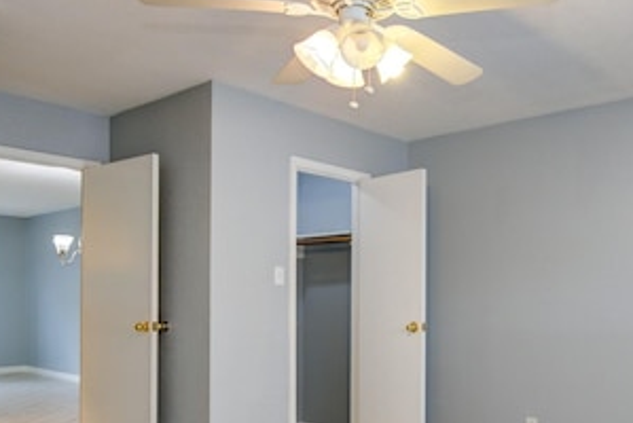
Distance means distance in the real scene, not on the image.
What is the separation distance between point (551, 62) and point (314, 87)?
1266mm

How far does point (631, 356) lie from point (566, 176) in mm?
1137

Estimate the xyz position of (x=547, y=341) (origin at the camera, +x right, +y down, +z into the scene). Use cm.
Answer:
(142, 80, 349)

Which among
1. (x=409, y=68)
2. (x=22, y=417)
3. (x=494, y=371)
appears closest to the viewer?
(x=409, y=68)

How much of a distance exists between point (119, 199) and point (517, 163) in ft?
7.92

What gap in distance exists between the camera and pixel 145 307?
11.7ft

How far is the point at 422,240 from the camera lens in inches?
147

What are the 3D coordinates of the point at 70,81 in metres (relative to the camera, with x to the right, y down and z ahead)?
(-1.26, -0.65, 3.59)

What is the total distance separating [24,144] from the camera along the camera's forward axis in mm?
3876

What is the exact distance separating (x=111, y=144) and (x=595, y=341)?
3251 mm

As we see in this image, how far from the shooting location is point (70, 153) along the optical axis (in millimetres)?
4054

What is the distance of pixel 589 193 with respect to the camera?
3413 mm

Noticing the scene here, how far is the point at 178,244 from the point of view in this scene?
3556 mm

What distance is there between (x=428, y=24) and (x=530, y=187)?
5.07 ft

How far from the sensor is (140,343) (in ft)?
11.7

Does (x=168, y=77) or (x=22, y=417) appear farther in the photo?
(x=22, y=417)

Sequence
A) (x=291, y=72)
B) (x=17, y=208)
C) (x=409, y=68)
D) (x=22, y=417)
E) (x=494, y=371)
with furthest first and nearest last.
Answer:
(x=17, y=208) > (x=22, y=417) > (x=494, y=371) > (x=409, y=68) > (x=291, y=72)

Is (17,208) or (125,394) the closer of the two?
(125,394)

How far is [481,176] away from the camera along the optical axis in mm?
3987

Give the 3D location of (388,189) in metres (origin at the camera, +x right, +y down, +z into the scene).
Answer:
(0.48, -0.13, 3.96)

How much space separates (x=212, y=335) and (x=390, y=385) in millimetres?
1232

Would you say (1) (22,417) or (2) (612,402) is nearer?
(2) (612,402)

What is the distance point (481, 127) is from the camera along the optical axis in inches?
158
